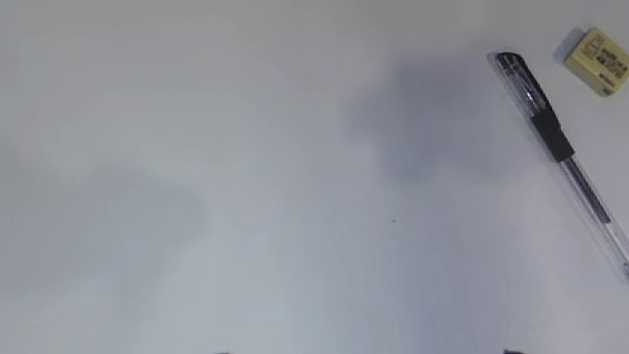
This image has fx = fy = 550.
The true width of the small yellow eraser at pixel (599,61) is 3.2 centimetres.
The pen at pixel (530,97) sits 30.2 centimetres from the camera.
